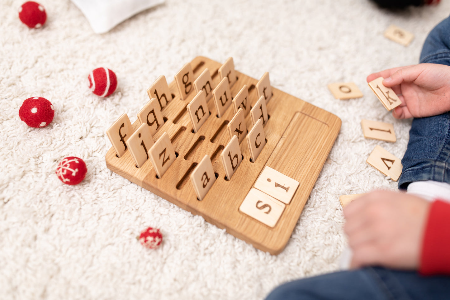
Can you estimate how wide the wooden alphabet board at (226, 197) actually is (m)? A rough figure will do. Around 0.26 meters, I'd say.
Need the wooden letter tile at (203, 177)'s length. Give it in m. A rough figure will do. Roughly 0.05 meters.
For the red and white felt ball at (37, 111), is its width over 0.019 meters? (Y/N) Y.
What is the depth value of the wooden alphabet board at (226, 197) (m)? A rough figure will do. 0.50 meters or so.
